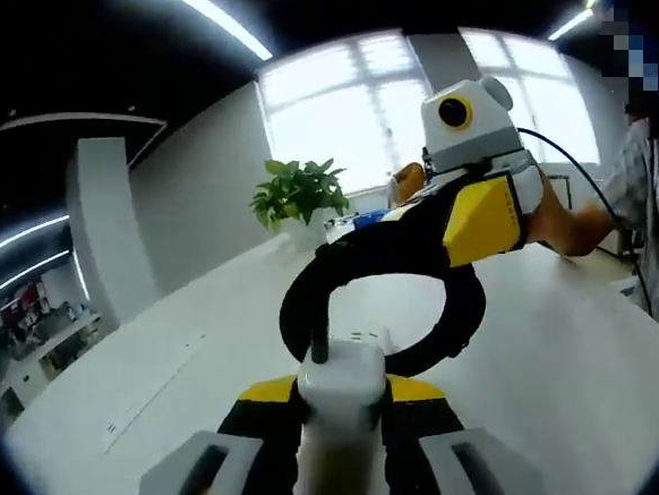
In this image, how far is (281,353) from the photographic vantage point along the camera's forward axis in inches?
9.87

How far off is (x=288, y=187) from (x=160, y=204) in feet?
9.814

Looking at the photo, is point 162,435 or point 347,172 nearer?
point 162,435

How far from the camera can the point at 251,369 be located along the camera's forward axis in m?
0.232

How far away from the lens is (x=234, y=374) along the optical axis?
228 millimetres

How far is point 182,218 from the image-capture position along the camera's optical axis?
8.907 ft

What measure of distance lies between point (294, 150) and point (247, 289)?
205.9 centimetres

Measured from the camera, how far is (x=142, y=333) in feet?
1.448

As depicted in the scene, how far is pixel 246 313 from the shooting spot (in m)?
0.406

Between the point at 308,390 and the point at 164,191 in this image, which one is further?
the point at 164,191

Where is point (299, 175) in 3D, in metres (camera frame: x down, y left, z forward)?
(-0.260, 0.107, 0.828)

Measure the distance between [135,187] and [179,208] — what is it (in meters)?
1.193

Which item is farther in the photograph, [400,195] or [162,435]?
[400,195]

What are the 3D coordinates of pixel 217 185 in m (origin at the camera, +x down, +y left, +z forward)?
(-0.741, 1.292, 2.518)

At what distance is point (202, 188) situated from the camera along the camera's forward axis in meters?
2.567

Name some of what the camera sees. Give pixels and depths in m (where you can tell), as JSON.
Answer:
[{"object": "potted plant", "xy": [298, 194], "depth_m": 0.829}, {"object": "wide white desk", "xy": [573, 367]}, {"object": "white power strip", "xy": [341, 381], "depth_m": 0.085}, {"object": "thick black cord", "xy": [301, 288]}]

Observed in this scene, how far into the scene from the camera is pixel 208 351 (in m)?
0.292

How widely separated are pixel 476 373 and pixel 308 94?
2.620m
